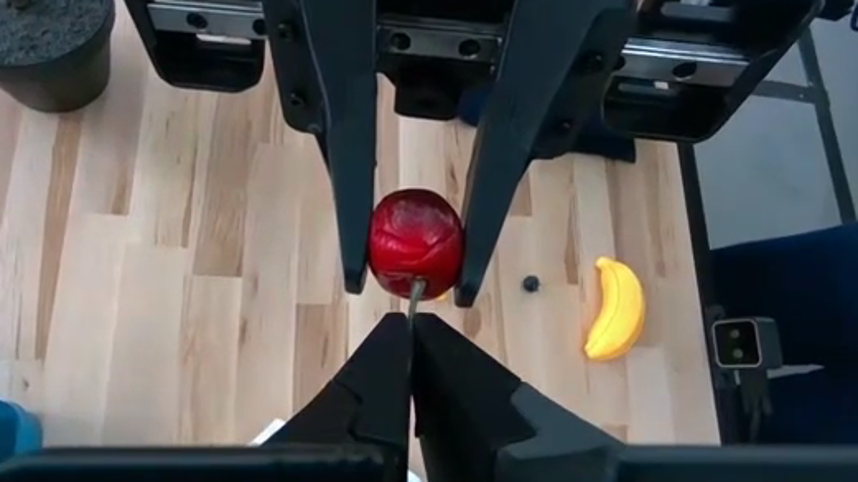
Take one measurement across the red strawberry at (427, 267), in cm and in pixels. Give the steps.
True size ~ 1.9 cm
Opposite edges: (369, 267), (460, 267)
Size in the image = 460 - 369 = 91 px
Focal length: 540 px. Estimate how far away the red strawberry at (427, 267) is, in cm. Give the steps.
Distance = focal length * true size / size in the image = 540 * 1.9 / 91 = 11.3 cm
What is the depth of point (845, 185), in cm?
194.3
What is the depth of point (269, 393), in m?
0.413
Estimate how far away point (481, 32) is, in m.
0.149
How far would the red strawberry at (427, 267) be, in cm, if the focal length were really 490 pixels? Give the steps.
Distance = focal length * true size / size in the image = 490 * 1.9 / 91 = 10.2 cm
